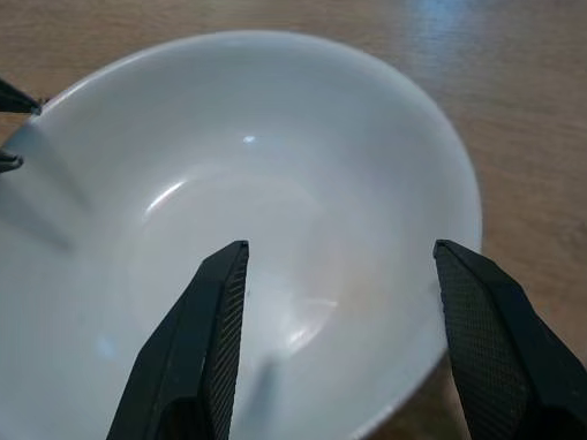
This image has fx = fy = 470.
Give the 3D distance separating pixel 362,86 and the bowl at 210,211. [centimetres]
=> 7.6 centimetres
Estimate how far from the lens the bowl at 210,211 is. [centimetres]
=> 18.6 centimetres
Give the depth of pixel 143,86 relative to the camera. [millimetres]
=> 181 millimetres
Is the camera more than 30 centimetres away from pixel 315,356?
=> No
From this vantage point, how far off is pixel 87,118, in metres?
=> 0.174 metres
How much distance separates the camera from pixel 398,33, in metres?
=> 0.251 metres
